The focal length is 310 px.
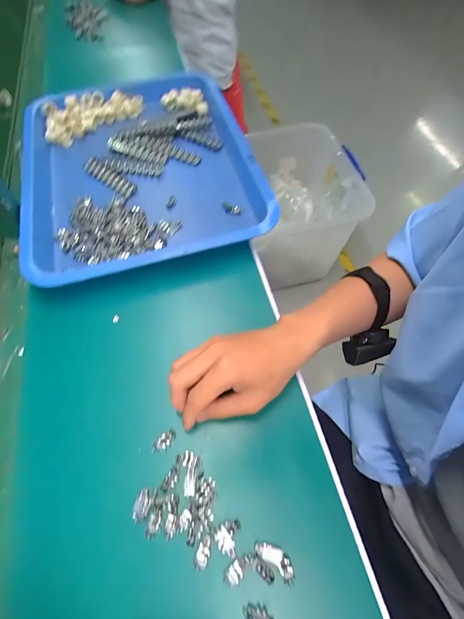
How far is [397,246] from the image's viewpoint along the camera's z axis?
393 millimetres

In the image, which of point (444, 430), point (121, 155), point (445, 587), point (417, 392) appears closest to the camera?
point (444, 430)

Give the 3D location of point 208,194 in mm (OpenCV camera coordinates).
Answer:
(-36, -177, 483)

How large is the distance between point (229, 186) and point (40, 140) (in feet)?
1.107

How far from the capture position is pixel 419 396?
333mm

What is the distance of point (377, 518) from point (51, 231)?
0.621 meters

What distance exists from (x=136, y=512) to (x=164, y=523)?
2.8cm

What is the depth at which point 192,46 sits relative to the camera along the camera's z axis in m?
1.106

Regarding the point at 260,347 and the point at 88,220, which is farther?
the point at 88,220

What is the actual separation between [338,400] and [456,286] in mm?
292

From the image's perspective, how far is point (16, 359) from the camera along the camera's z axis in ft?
1.213

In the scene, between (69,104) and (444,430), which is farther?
(69,104)

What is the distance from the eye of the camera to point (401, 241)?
394 millimetres

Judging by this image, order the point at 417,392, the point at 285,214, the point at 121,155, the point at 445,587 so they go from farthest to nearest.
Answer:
the point at 285,214
the point at 121,155
the point at 445,587
the point at 417,392

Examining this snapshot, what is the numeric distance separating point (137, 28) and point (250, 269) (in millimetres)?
1003

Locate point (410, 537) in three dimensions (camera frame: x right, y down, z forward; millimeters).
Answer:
(228, 291, 401)

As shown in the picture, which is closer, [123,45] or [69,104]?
[69,104]

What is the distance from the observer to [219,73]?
1.159 metres

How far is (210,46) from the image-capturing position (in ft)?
3.557

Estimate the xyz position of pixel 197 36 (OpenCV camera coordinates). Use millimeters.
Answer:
(-117, -932, 1075)

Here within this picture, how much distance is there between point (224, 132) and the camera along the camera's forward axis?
1.747 ft

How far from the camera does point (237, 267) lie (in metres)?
0.465

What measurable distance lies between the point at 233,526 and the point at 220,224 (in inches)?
14.59
